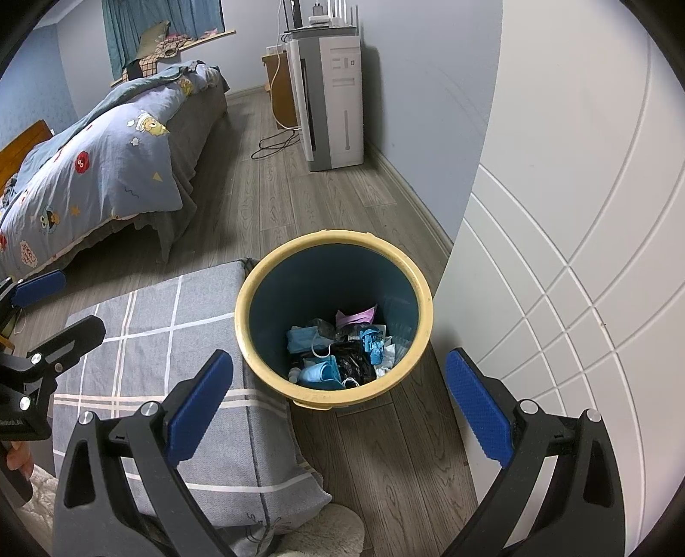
Which one is deeper in the image, pixel (x=296, y=232) or pixel (x=430, y=472)? Reply in plain English. For pixel (x=430, y=472) versus pixel (x=296, y=232), the deeper object is pixel (x=296, y=232).
What's the straight distance from pixel (x=378, y=93) over to pixel (x=430, y=472)? Use millimeters. Reply in plain English. The estimated distance from pixel (x=430, y=472) to pixel (x=378, y=93) is 1142 millimetres.
How far does pixel (x=346, y=456) sit from pixel (x=358, y=204)? Use millimeters. Reply in plain English. The estimated distance from pixel (x=346, y=456) to pixel (x=358, y=204) is 757 millimetres.
does pixel (x=548, y=391) sit closer to the lens than pixel (x=229, y=107) does
Reply YES or NO. YES.
closest to cam between pixel (x=378, y=93) and pixel (x=346, y=456)? Reply in plain English. Of pixel (x=378, y=93) and pixel (x=346, y=456), the shallower in depth is pixel (x=346, y=456).
How far off is pixel (x=358, y=204) from whoever took this picture? Use millimeters. Reply in plain English. Relative to the camera, pixel (x=358, y=204) sits at a depth of 887 millimetres.
